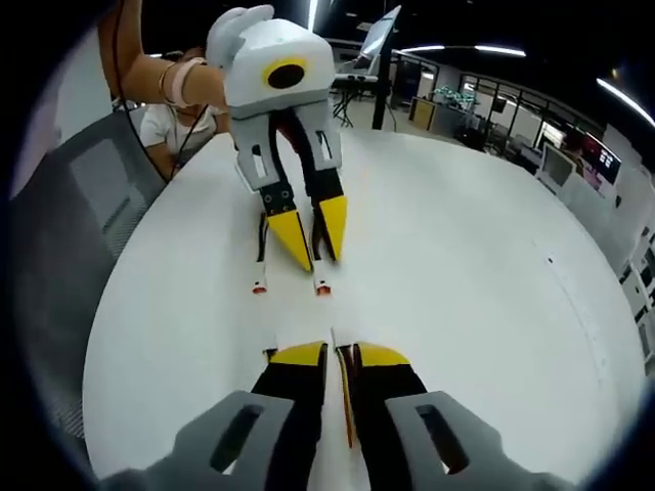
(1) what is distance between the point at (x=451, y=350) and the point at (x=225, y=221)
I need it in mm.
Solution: ~243 mm
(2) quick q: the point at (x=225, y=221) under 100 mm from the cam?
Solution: No
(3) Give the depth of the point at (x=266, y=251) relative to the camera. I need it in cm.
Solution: ~18.5 cm
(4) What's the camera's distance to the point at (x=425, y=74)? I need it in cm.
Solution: ~359.4 cm
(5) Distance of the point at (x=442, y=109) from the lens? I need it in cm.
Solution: ~346.0 cm
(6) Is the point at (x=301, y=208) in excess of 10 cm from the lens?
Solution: Yes
